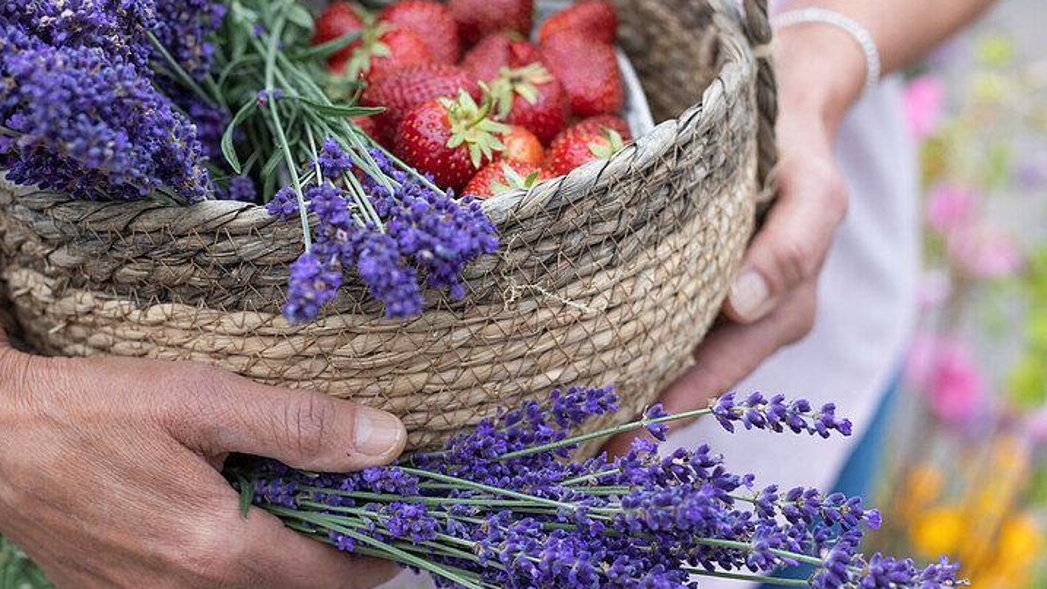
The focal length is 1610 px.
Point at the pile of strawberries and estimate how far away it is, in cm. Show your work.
Position in the image: (484, 82)
Edge pixels: (313, 40), (621, 108)
Span in the image = sqrt((621 - 313)^2 + (108 - 40)^2) = 315 px
Actual span ≈ 13.0 cm
Distance from the camera = focal length * actual span / span in the image = 1610 * 13.0 / 315 = 66.4 cm
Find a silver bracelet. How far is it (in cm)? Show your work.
Position in the image: (838, 24)
Edge pixels: (793, 9), (881, 63)
Span in the image = sqrt((881 - 793)^2 + (63 - 9)^2) = 103 px
Actual span ≈ 4.8 cm
Distance from the camera = focal length * actual span / span in the image = 1610 * 4.8 / 103 = 75.0 cm
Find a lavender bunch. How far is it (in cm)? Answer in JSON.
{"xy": [624, 537], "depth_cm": 53.6}
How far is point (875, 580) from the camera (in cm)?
50.4
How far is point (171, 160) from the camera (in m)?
0.545
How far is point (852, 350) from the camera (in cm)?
83.5
